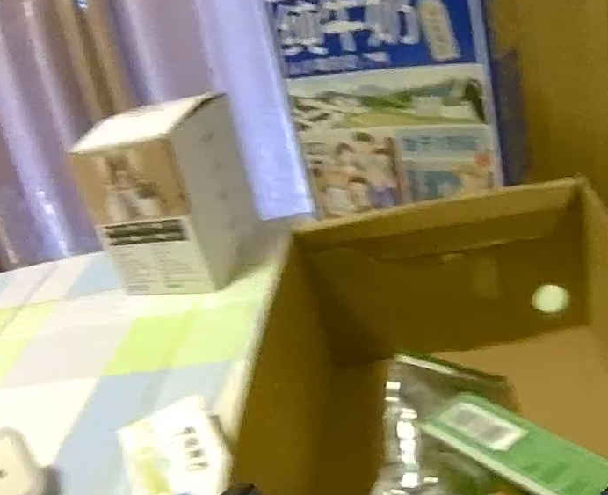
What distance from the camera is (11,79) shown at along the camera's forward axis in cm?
161.5

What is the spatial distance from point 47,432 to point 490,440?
44.8cm

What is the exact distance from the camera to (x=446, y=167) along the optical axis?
62.3 centimetres

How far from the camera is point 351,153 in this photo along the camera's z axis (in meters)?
0.67

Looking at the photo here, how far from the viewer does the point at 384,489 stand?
0.38 metres

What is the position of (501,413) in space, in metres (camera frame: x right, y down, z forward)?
(0.088, 0.074, 0.279)

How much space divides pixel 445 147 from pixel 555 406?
281 mm

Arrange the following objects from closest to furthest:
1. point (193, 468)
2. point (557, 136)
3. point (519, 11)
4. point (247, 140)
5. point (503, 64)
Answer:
1. point (193, 468)
2. point (503, 64)
3. point (519, 11)
4. point (557, 136)
5. point (247, 140)

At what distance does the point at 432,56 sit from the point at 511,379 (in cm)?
29.5

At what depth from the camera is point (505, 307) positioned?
0.48 metres

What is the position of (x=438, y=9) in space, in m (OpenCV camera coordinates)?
(0.110, -0.212, 0.546)

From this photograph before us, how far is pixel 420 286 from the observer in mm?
483

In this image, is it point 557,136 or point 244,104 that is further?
point 244,104

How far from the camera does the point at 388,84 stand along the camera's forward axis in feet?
2.00

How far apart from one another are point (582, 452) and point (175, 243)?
51.9cm

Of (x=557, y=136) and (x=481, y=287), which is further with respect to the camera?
(x=557, y=136)

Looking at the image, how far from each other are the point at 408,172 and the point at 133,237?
0.30 m

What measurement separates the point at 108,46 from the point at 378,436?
4.452ft

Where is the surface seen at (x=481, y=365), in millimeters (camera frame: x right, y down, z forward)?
(134, 89, 484)

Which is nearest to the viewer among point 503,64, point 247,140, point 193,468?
point 193,468

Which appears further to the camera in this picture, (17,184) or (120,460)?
(17,184)

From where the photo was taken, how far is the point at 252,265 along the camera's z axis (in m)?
0.74

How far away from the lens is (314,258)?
0.48 m
